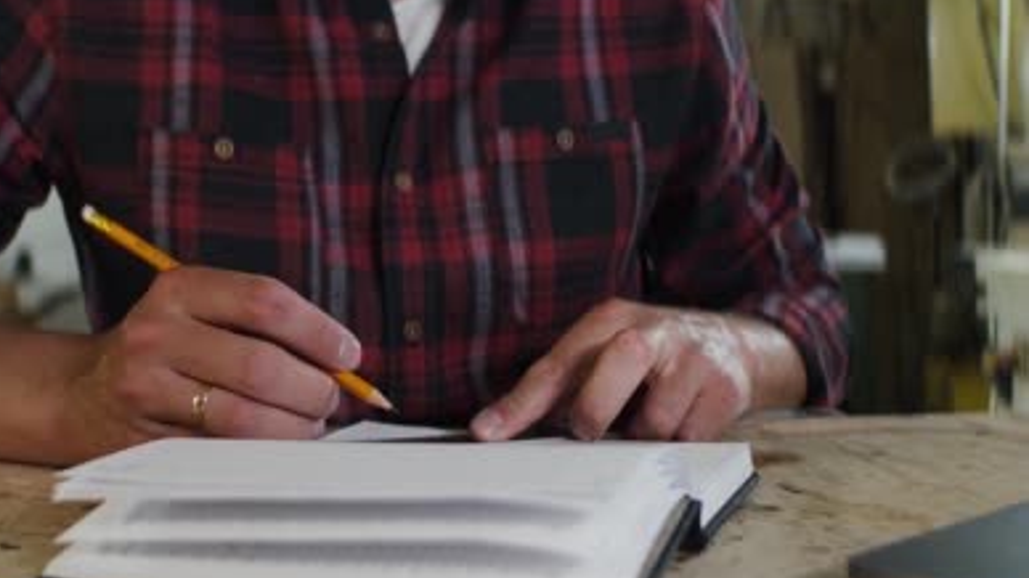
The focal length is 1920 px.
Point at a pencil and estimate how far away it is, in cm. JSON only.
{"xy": [168, 263], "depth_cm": 78.0}
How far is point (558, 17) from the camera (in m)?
0.957
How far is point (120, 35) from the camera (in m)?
0.935
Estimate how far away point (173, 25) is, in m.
0.937
